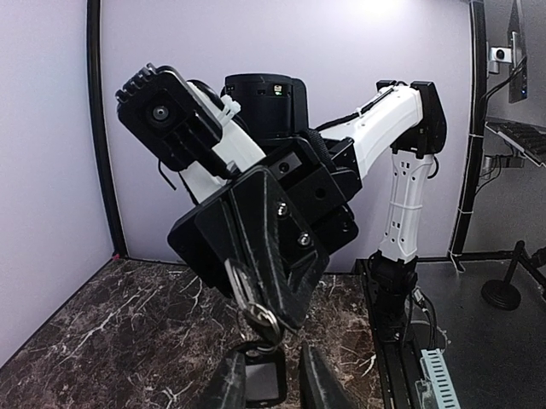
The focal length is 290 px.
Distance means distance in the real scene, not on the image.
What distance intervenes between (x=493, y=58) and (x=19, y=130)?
1.12 meters

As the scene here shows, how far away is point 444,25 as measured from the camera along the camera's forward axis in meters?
0.52

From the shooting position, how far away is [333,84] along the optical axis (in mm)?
627

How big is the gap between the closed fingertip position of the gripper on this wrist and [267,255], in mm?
39

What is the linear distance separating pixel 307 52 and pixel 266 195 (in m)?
0.60

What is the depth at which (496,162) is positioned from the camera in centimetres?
59.7

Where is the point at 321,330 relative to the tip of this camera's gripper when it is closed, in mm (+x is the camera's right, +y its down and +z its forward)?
(105, 189, 438)

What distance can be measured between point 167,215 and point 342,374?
0.62 metres

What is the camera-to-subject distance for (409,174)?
431mm

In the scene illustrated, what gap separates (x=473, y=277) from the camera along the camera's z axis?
62.4 cm

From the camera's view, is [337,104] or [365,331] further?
[337,104]

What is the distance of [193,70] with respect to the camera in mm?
661

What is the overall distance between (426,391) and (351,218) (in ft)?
1.34

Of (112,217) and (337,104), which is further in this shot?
(112,217)

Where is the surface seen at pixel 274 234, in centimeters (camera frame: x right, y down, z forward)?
(0.3, 1.2, 12.2)

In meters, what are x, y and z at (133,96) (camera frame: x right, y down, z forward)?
(-0.060, -0.050, 0.118)

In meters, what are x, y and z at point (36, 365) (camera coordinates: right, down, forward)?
(-0.453, 0.314, 0.390)

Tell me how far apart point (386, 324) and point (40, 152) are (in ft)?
2.80

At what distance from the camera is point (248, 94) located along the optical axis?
214 mm

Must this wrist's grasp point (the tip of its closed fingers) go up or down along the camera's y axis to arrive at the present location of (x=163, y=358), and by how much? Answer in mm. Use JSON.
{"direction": "down", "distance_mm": 224}

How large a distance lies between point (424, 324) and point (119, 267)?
2.570ft

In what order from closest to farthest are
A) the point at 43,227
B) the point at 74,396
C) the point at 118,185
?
the point at 74,396 → the point at 43,227 → the point at 118,185

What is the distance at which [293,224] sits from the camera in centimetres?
14.7

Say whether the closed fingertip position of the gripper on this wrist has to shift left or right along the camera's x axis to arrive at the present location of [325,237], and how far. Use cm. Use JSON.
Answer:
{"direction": "right", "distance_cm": 3.2}

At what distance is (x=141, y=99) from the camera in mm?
120

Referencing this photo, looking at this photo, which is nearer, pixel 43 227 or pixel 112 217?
pixel 43 227

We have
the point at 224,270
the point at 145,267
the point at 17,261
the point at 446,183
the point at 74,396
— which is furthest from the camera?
the point at 145,267
